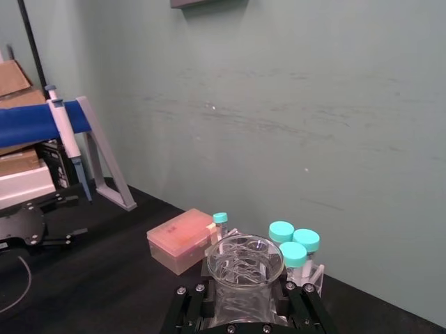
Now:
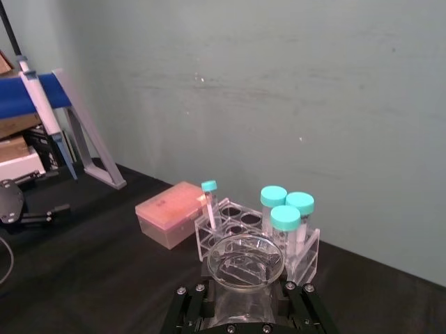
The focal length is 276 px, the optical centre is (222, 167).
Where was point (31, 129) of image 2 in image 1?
[43, 143]
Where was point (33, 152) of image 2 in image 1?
[44, 165]
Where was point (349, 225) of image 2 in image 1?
[352, 256]
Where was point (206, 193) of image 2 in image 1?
[217, 225]
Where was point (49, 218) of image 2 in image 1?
[68, 242]
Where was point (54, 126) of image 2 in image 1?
[74, 150]
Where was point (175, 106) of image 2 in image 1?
[186, 131]
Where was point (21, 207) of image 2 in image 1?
[43, 229]
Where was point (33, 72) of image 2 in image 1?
[60, 100]
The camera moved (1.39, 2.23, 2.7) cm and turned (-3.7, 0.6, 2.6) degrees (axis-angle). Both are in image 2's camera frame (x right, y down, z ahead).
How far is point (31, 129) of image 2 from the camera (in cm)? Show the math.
Same point in image 1: (43, 143)
Lens distortion: small
Corrected for the turn = (43, 143) rotated by (3.7, -0.6, -2.6) degrees = (36, 133)
Disparity in x = 36 - 31 = 5 px, too small to triangulate
Estimated depth: about 162.7 cm
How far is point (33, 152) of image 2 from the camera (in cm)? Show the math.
Same point in image 1: (44, 165)
Lens distortion: small
Corrected for the turn = (44, 165) rotated by (3.7, -0.6, -2.6) degrees = (39, 155)
Disparity in x = 39 - 33 = 6 px, too small to triangulate
Estimated depth: about 162.0 cm
